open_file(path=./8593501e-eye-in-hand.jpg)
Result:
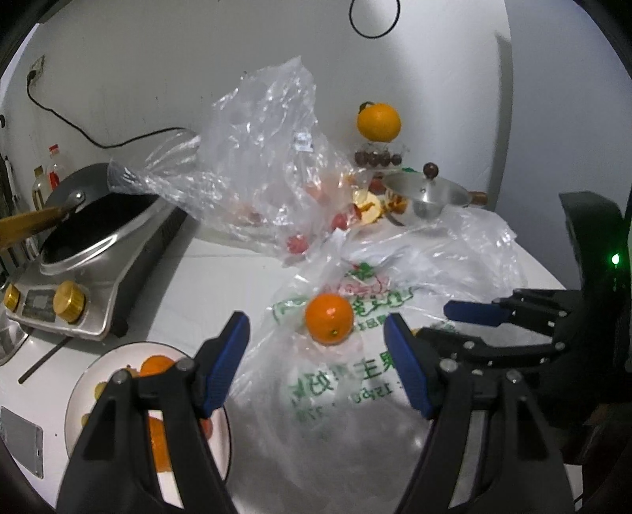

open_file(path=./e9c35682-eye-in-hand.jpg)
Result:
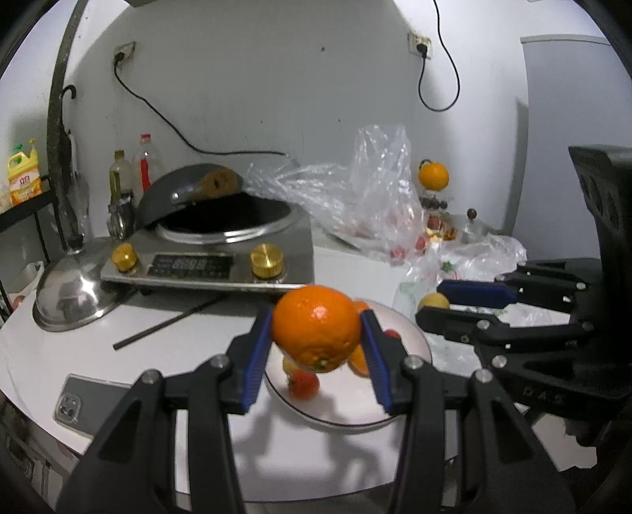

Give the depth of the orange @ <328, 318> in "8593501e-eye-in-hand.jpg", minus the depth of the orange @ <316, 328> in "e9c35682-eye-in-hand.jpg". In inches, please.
4.0 inches
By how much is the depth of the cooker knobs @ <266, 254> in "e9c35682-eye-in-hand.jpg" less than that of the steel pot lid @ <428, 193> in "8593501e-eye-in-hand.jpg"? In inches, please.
4.0 inches
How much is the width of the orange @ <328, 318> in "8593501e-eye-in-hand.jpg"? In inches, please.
~1.7 inches
